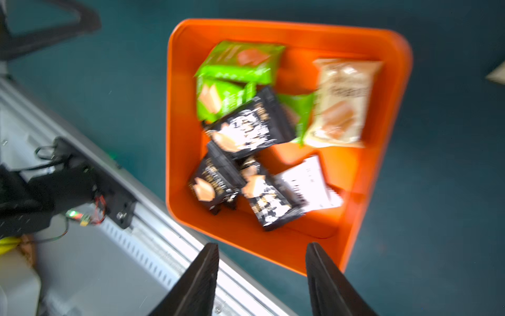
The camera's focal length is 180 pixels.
To crop the pale yellow packet at 346,77 out of the photo while keeping the black packet at 256,126, which edge should you trim from: bottom or top? -> top
Drawing a vertical line through the pale yellow packet at 346,77, how many of the black packet at 256,126 and the pale yellow packet at 346,77 lie strictly to its left in the picture: one or none? -> one
If the black packet at 256,126 is towed to the left on screen, is it being pulled toward the pale yellow packet at 346,77? -> no
